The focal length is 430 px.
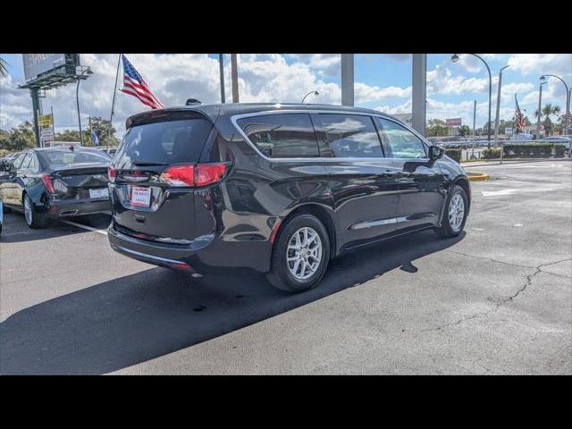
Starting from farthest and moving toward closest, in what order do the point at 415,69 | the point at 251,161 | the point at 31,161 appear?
the point at 415,69, the point at 31,161, the point at 251,161

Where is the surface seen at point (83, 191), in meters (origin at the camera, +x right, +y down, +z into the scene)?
(-3.52, -0.40, 7.46)

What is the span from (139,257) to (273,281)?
1263 millimetres

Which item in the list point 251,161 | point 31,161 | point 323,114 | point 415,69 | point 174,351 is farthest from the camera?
point 415,69

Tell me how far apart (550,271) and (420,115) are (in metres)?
19.6

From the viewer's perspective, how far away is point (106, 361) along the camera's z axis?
3.00 m

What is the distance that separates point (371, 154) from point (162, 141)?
2360mm

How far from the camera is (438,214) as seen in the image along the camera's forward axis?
5953 millimetres

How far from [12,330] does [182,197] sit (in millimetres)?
1800

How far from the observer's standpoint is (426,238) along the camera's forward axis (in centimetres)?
634

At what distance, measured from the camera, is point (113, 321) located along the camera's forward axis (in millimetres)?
3691

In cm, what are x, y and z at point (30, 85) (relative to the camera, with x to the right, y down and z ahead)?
(-2392, -1210, 4025)

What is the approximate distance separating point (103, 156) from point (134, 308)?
5425mm

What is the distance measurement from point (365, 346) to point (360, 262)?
7.09 ft

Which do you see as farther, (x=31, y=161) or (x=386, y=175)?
(x=31, y=161)

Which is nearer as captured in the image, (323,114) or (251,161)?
(251,161)

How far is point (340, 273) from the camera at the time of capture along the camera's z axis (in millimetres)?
4836

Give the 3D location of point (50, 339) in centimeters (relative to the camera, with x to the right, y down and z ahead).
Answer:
(-186, 98, 338)

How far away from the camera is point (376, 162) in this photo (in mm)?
4949

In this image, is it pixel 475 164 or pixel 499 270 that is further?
pixel 475 164

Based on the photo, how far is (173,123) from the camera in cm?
397

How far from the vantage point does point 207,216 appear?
11.7 ft

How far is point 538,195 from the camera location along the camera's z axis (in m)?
10.8
